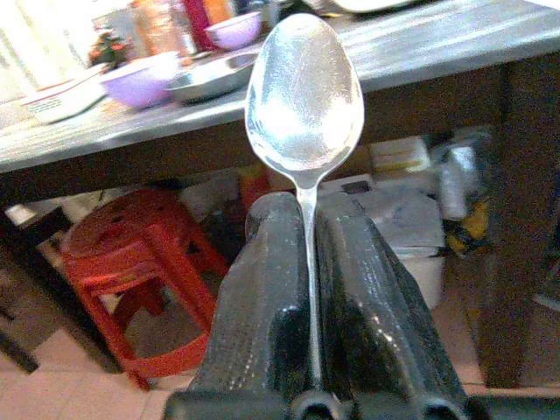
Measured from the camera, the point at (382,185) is 0.975 m away.
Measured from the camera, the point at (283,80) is 0.118 m away.
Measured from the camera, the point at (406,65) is 0.386 m away.
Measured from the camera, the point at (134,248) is 0.780 m away.
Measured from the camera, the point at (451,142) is 1.030 m away.
